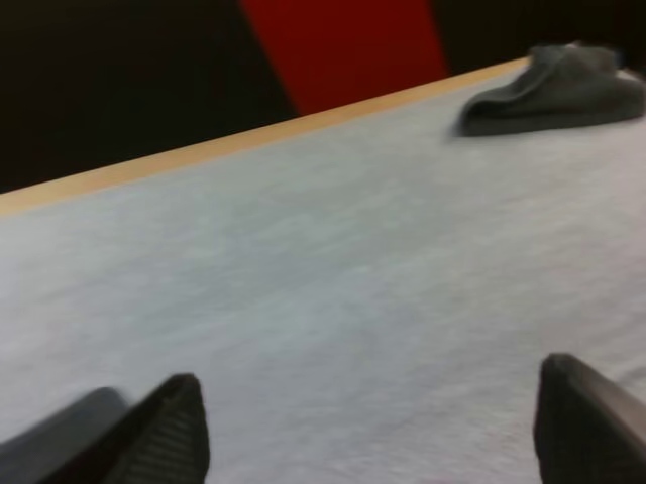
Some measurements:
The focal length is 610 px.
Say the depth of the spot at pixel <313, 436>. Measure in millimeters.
432 millimeters.
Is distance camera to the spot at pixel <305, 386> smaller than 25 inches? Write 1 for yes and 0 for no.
1
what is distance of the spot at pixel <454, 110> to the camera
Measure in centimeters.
70.6 centimeters.
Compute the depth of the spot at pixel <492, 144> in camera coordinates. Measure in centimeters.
65.3 centimeters.
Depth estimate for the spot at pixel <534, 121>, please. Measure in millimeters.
674 millimeters.
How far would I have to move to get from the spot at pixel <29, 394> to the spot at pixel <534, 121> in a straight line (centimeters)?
55.3 centimeters.
